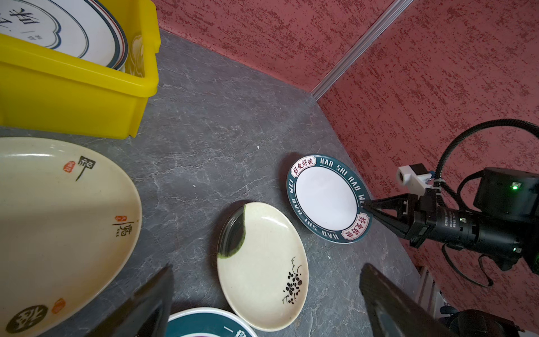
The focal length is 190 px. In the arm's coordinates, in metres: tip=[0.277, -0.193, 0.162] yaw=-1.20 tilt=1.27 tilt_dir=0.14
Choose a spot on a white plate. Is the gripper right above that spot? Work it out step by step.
White plate: pixel (68, 194)
Going straight down, the gripper lands at: (180, 311)
Offset right in the image ≈ -0.126 m
Offset up in the image ≈ 0.080 m
Image right, in the arm's axes = (cos(yaw), sin(yaw)) = (cos(-1.20), sin(-1.20)) = (0.362, -0.932)
Image up, in the arm's axes = (-sin(yaw), cos(yaw)) = (0.932, 0.362)
Move = offset right * image right + offset up * image up = -0.126 * (0.362, -0.932) + 0.080 * (0.932, 0.362) = (0.029, 0.146) m
Goal = tip + move = (0.277, -0.193) + (0.029, 0.146) = (0.306, -0.047) m
Length of the move = sqrt(0.029^2 + 0.146^2) = 0.149 m
Lined up (within 0.02 m)? 0.149 >= 0.02, so no
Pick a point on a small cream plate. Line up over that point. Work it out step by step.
Small cream plate: pixel (262, 268)
Going straight down, the gripper lands at: (180, 311)
Offset right in the image ≈ 0.103 m
Offset up in the image ≈ 0.053 m
Image right, in the arm's axes = (cos(yaw), sin(yaw)) = (cos(-1.20), sin(-1.20)) = (0.362, -0.932)
Image up, in the arm's axes = (-sin(yaw), cos(yaw)) = (0.932, 0.362)
Move = offset right * image right + offset up * image up = 0.103 * (0.362, -0.932) + 0.053 * (0.932, 0.362) = (0.087, -0.077) m
Goal = tip + move = (0.277, -0.193) + (0.087, -0.077) = (0.364, -0.270) m
Length of the move = sqrt(0.087^2 + (-0.077)^2) = 0.116 m
Lined up before the move (within 0.02 m)? 0.116 >= 0.02, so no
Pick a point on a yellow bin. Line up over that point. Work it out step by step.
Yellow bin: pixel (60, 94)
Going straight down, the gripper lands at: (180, 311)
Offset right in the image ≈ -0.157 m
Offset up in the image ≈ 0.133 m
Image right, in the arm's axes = (cos(yaw), sin(yaw)) = (cos(-1.20), sin(-1.20)) = (0.362, -0.932)
Image up, in the arm's axes = (-sin(yaw), cos(yaw)) = (0.932, 0.362)
Move = offset right * image right + offset up * image up = -0.157 * (0.362, -0.932) + 0.133 * (0.932, 0.362) = (0.067, 0.194) m
Goal = tip + move = (0.277, -0.193) + (0.067, 0.194) = (0.344, 0.001) m
Length of the move = sqrt(0.067^2 + 0.194^2) = 0.205 m
Lined up before the move (within 0.02 m)? 0.205 >= 0.02, so no
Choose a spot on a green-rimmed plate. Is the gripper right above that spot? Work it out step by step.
Green-rimmed plate: pixel (326, 191)
Going straight down, the gripper lands at: (180, 311)
Offset right in the image ≈ 0.242 m
Offset up in the image ≈ 0.208 m
Image right, in the arm's axes = (cos(yaw), sin(yaw)) = (cos(-1.20), sin(-1.20)) = (0.362, -0.932)
Image up, in the arm's axes = (-sin(yaw), cos(yaw)) = (0.932, 0.362)
Move = offset right * image right + offset up * image up = 0.242 * (0.362, -0.932) + 0.208 * (0.932, 0.362) = (0.281, -0.150) m
Goal = tip + move = (0.277, -0.193) + (0.281, -0.150) = (0.558, -0.343) m
Length of the move = sqrt(0.281^2 + (-0.150)^2) = 0.319 m
Lined up (within 0.02 m)? 0.319 >= 0.02, so no
